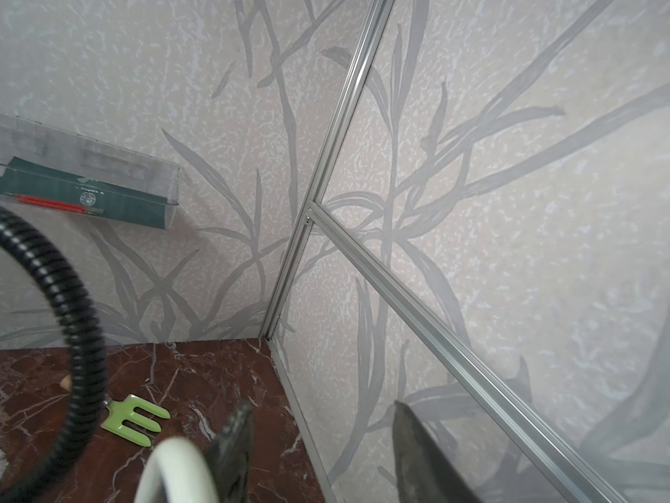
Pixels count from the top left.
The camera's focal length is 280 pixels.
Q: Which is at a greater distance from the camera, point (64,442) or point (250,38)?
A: Point (250,38) is further.
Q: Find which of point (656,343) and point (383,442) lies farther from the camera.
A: Point (383,442), I'd say.
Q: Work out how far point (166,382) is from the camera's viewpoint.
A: 57.6 centimeters or so.
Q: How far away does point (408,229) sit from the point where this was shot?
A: About 48.5 centimeters from the camera.
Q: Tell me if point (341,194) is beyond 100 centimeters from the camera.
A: no
